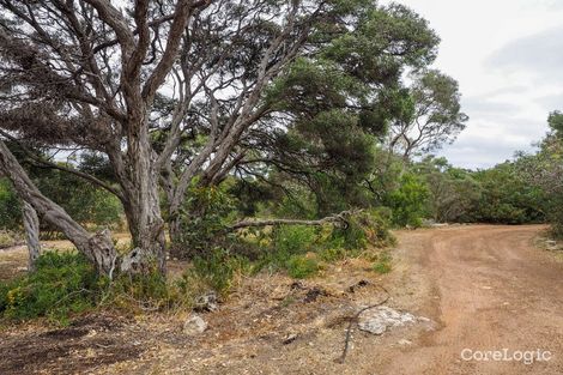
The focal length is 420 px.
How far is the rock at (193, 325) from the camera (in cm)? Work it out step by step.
Endpoints: (183, 325), (207, 325)
Physical size ≈ 31.0 cm
Size in pixels = 207 - 183 = 24 px
Depth = focal length * physical size / size in pixels = 420 * 31.0 / 24 = 542.5 cm
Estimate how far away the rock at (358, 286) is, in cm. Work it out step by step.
Endpoints: (347, 291), (368, 281)
Physical size ≈ 39.2 cm
Size in pixels = sqrt((368 - 347)^2 + (291 - 281)^2) = 23 px
Depth = focal length * physical size / size in pixels = 420 * 39.2 / 23 = 715.8 cm
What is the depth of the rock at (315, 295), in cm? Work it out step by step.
Endpoints: (303, 299), (326, 290)
Physical size ≈ 37.4 cm
Size in pixels = sqrt((326 - 303)^2 + (299 - 290)^2) = 25 px
Depth = focal length * physical size / size in pixels = 420 * 37.4 / 25 = 628.3 cm
